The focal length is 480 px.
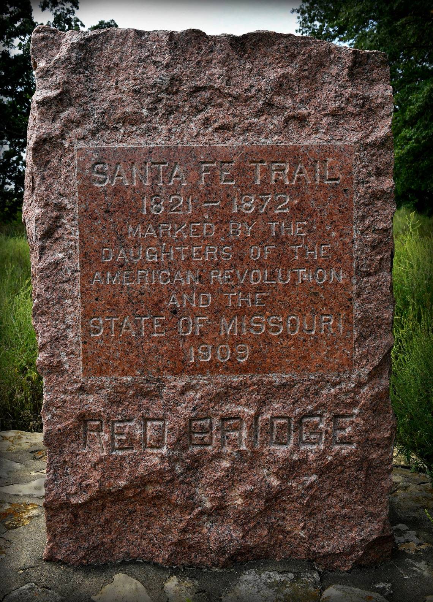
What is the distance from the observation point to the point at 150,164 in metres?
2.22

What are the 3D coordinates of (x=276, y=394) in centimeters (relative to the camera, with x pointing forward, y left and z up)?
(225, -28, -44)

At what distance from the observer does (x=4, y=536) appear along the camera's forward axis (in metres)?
2.37

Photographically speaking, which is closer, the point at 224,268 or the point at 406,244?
the point at 224,268

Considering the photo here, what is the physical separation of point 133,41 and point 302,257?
4.16 feet

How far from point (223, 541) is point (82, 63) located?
7.57 feet

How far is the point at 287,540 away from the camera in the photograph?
7.45ft

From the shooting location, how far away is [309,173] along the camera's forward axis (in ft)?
7.30

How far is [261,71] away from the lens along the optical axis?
221cm

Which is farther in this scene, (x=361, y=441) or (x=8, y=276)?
(x=8, y=276)

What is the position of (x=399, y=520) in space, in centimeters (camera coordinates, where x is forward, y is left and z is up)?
(255, -98, -118)

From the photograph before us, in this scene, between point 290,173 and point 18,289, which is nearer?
point 290,173

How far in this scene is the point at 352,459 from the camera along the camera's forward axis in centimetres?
225

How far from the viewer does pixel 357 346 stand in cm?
226

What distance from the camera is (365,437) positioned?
2260mm

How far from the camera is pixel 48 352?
2.23m

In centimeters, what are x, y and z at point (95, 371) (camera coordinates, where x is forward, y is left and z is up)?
(223, 57, -33)

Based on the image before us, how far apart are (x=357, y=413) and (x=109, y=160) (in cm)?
166

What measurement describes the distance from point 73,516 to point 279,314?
1.37m

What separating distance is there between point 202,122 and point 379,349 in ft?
4.42

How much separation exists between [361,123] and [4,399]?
3363mm
